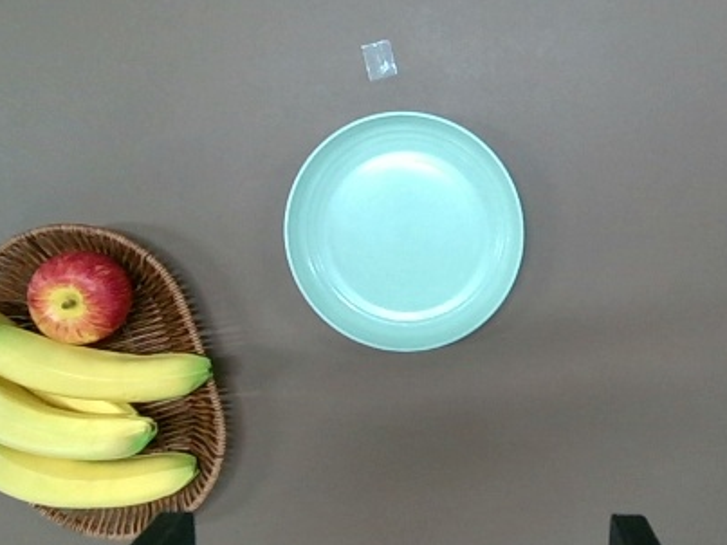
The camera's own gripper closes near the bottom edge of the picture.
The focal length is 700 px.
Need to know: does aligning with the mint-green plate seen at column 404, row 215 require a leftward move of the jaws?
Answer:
Yes
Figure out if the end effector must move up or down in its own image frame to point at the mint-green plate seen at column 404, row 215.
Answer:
Up
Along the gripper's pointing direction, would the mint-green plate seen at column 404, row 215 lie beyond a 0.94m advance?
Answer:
No
